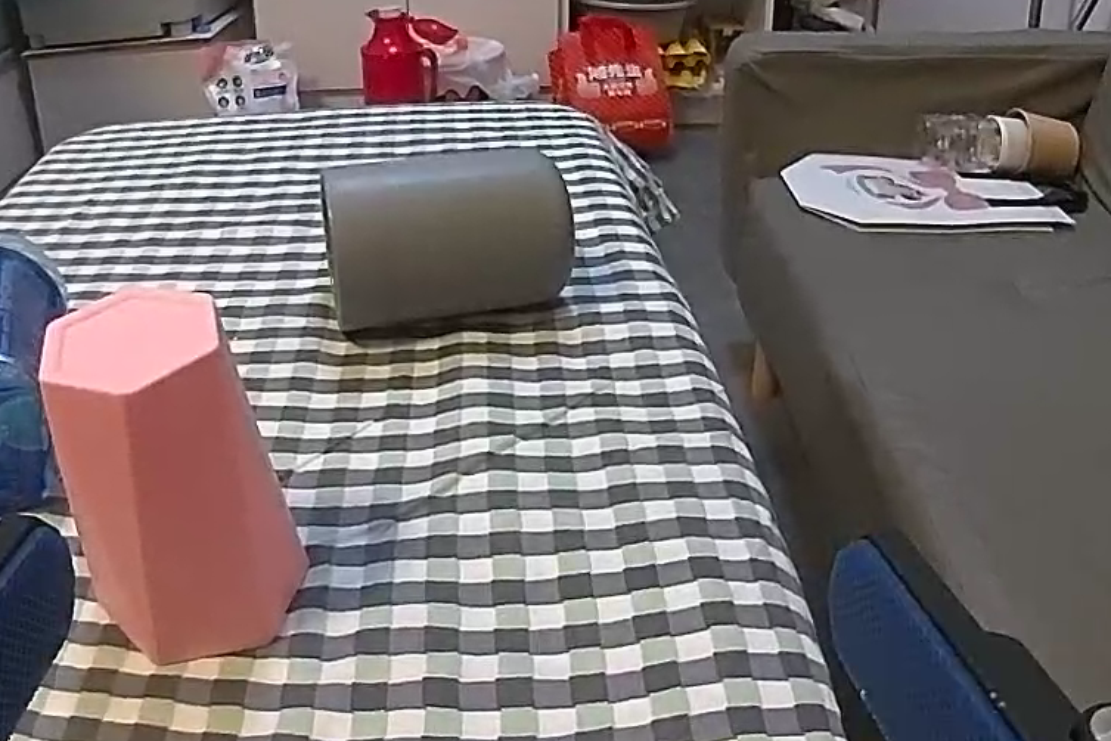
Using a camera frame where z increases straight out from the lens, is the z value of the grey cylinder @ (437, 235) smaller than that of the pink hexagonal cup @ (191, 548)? no
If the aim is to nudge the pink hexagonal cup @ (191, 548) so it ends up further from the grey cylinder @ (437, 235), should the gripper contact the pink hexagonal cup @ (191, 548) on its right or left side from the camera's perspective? right
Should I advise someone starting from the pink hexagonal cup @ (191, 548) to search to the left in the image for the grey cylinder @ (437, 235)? no
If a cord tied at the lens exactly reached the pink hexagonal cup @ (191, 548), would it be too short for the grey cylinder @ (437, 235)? yes
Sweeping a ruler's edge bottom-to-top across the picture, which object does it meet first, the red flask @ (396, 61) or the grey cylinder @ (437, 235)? the grey cylinder
